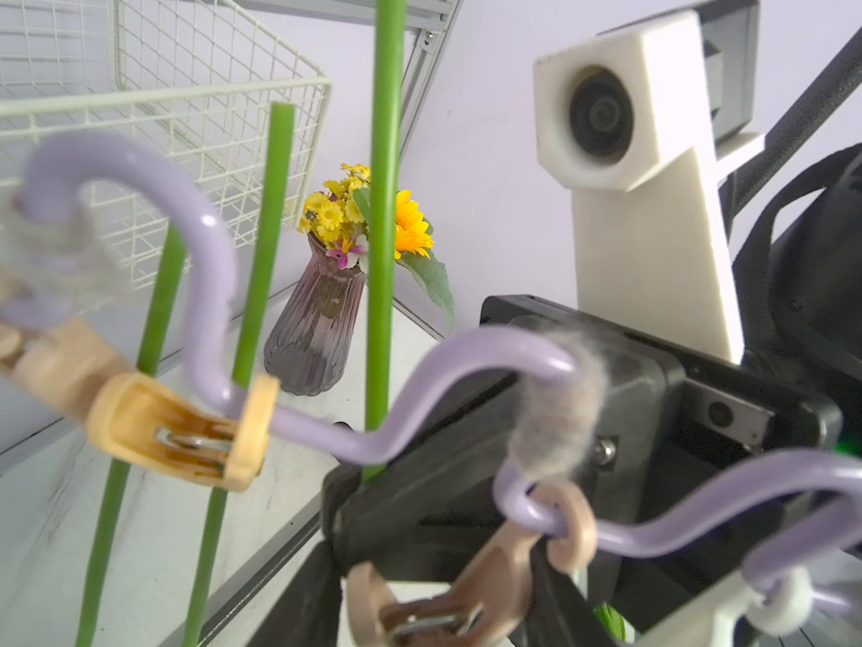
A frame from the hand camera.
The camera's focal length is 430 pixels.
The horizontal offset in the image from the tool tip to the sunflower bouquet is 9 cm to the left.
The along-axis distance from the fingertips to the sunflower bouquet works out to 32 cm.
